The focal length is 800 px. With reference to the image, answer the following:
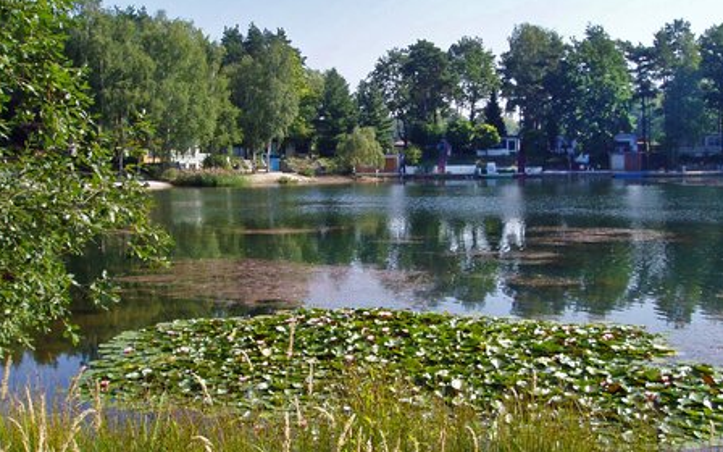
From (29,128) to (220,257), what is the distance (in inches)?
603

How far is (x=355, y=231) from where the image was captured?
29955mm

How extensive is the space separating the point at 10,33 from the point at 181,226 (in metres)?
25.8

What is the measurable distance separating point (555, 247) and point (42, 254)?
19.4 meters

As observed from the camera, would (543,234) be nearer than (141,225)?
No

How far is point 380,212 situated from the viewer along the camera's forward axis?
3911 centimetres

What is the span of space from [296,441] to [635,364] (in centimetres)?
655

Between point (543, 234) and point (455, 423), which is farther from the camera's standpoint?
point (543, 234)

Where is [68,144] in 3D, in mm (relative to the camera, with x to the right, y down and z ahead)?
(-2559, -711, 7183)

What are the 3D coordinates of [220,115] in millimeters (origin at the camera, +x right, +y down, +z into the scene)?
(-11744, -9208, 67846)

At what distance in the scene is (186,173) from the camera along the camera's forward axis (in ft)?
216

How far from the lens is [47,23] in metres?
6.72

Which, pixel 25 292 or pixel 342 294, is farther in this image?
pixel 342 294

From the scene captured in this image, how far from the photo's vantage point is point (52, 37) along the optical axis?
685cm

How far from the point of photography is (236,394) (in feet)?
28.4

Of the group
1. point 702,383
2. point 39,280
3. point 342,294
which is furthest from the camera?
point 342,294

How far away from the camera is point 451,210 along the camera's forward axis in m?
40.1

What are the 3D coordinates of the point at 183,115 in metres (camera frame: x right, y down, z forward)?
(-12.70, -7.88, 58.20)

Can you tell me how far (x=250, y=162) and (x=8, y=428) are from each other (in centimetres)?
7452

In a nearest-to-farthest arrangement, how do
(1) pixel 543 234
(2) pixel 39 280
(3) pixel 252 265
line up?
(2) pixel 39 280
(3) pixel 252 265
(1) pixel 543 234

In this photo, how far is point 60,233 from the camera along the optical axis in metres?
6.70

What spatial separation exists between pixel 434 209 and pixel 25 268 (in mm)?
35264

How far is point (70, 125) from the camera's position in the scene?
22.5 ft
